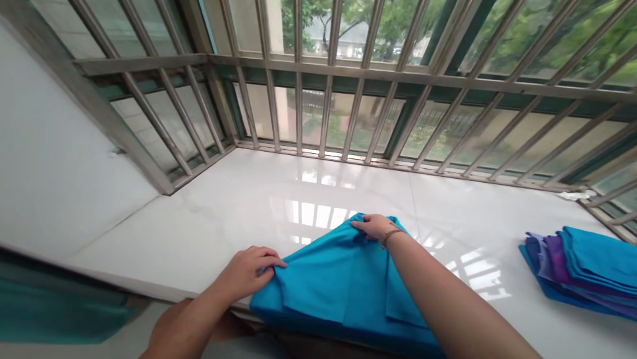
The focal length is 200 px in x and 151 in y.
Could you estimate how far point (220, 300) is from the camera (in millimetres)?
370

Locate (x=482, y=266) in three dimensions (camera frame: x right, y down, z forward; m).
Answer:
(1.363, 0.957, 1.634)

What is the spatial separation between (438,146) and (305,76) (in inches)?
167.92

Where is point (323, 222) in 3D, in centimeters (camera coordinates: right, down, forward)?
(3.8, 40.4, 146.1)

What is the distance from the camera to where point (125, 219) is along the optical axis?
0.573 m

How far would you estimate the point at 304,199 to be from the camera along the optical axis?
125.8 centimetres

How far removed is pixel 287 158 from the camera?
951 millimetres

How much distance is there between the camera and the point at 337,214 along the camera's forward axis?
1.307 metres

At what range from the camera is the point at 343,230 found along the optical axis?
1.824 ft

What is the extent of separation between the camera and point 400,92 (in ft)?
2.124

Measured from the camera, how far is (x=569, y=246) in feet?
1.460

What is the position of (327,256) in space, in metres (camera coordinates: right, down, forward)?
(0.023, 0.250, 0.500)

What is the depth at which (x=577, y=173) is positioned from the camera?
74.7 centimetres

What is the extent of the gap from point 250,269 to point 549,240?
0.727 metres

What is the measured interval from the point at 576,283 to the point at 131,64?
1.114m
